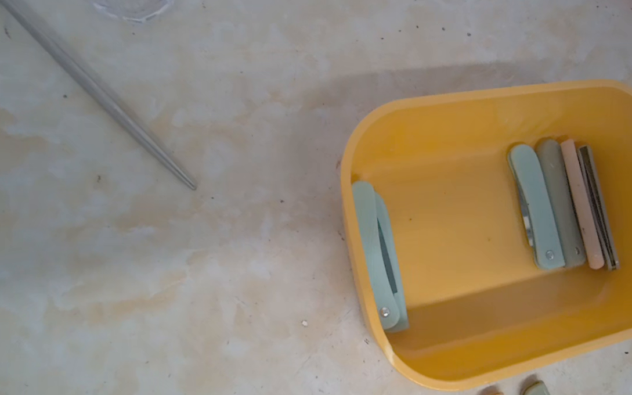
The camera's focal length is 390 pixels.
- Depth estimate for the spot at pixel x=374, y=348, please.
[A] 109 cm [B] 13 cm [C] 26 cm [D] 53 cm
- [C]
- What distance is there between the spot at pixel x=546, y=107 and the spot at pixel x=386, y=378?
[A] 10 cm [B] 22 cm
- [B]
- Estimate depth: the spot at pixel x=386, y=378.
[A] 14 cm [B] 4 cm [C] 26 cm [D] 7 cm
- [C]
